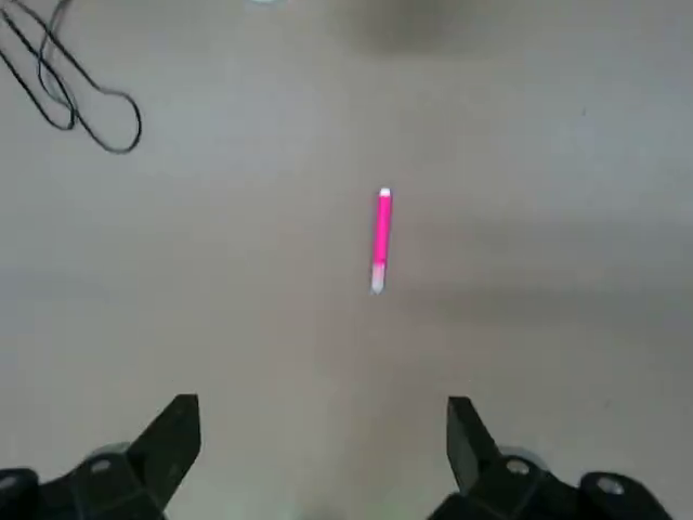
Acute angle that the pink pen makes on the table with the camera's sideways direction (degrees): 86
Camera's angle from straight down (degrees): 12
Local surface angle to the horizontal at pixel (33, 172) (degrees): 0
